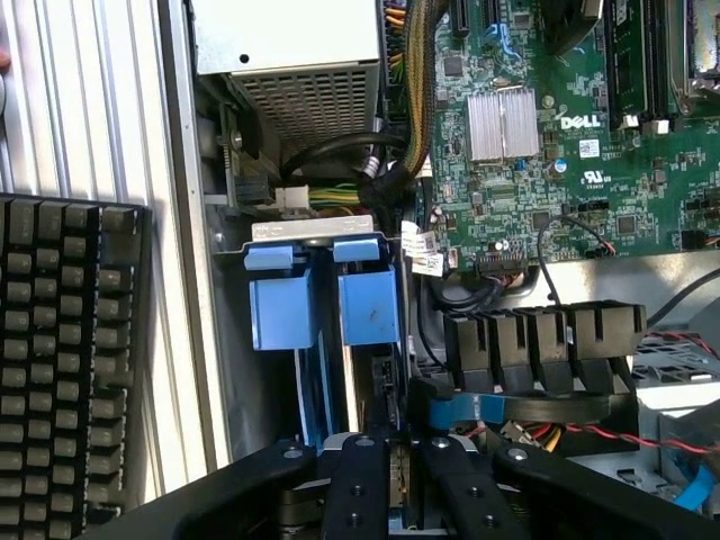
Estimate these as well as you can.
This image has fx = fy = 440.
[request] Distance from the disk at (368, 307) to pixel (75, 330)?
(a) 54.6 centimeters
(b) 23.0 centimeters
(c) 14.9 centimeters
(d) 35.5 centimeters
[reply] (b)
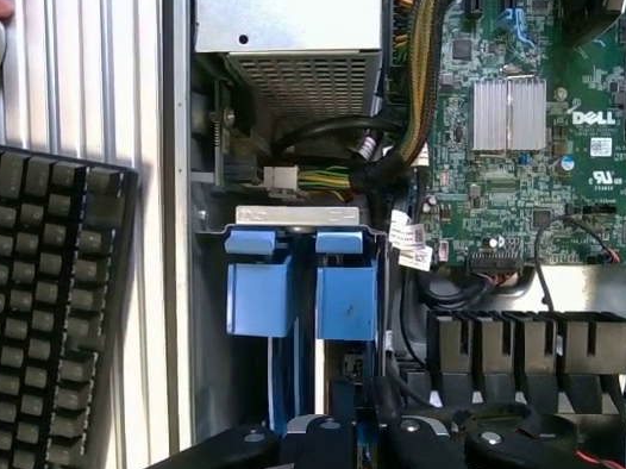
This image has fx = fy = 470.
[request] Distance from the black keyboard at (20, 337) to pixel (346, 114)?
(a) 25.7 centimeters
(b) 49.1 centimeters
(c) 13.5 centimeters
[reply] (a)
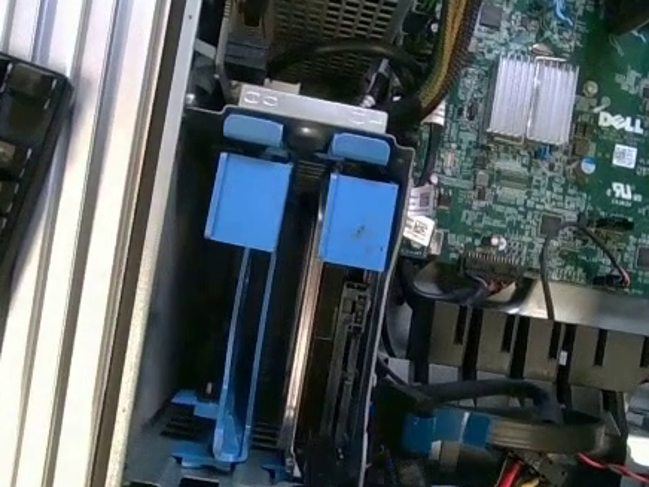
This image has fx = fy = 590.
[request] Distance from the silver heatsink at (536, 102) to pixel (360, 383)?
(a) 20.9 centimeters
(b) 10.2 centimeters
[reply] (a)
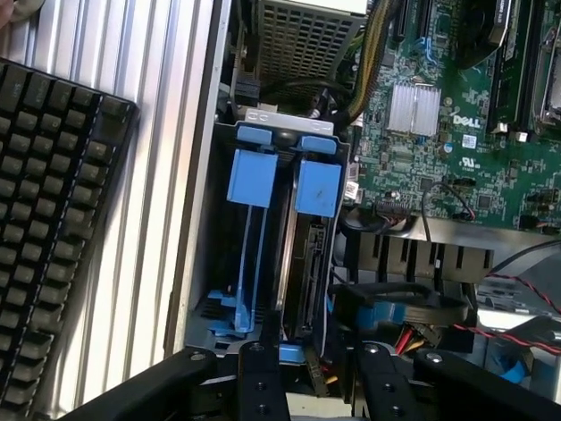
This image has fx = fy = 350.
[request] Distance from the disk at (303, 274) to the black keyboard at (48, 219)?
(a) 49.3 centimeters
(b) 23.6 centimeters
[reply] (b)
